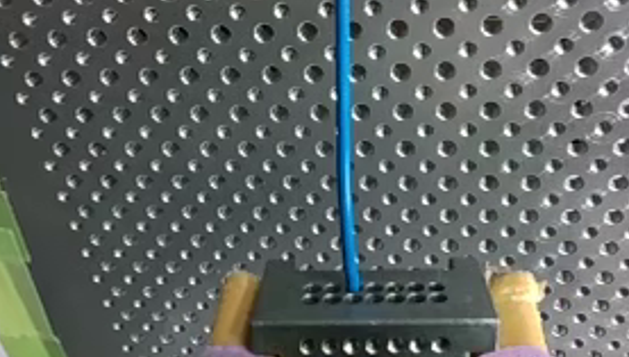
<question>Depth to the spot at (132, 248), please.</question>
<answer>15.8 inches</answer>
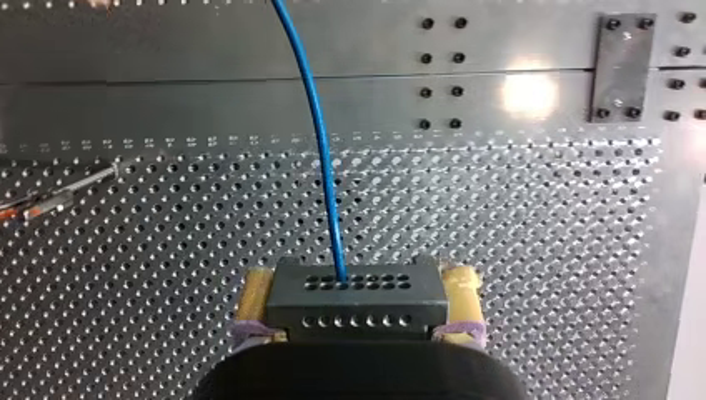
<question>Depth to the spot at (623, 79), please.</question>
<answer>18.7 inches</answer>
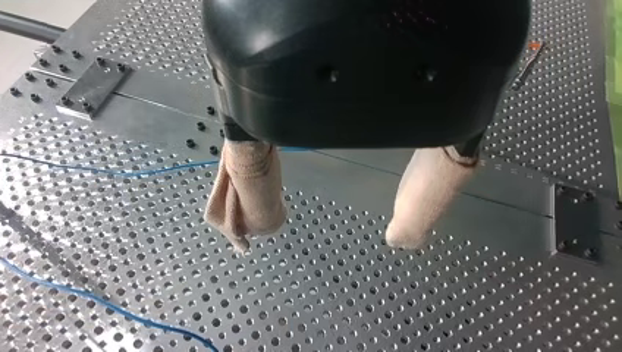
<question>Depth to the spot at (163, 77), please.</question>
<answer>24.1 inches</answer>
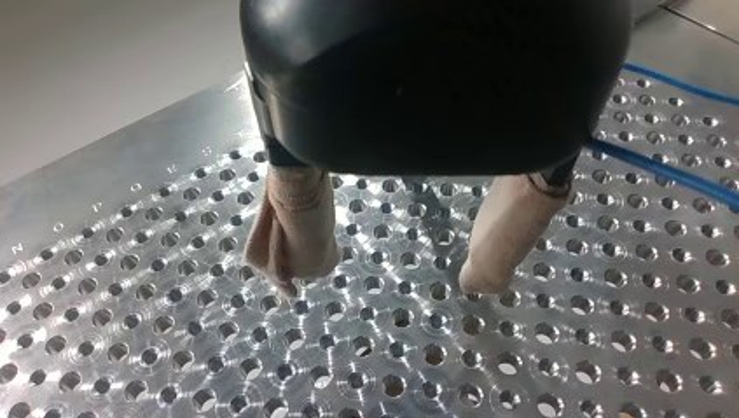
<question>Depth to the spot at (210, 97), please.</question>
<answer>12.4 inches</answer>
